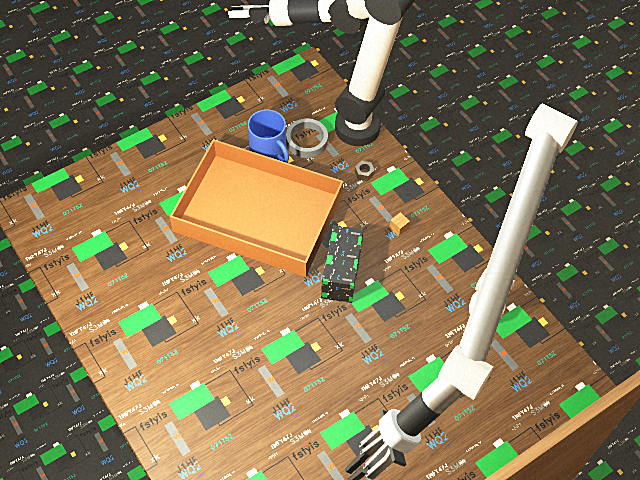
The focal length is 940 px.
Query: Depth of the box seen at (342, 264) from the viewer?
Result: Close to 6.2 feet.
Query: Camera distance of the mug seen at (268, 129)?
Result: Maybe 7.0 feet.
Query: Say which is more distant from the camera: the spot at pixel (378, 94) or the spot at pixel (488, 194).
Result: Farther: the spot at pixel (488, 194)
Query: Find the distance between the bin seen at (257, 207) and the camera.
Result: 6.7 feet from the camera.
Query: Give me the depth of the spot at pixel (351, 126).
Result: Roughly 7.0 feet from the viewpoint.
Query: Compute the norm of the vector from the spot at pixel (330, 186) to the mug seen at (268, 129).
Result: The distance is about 0.7 feet.
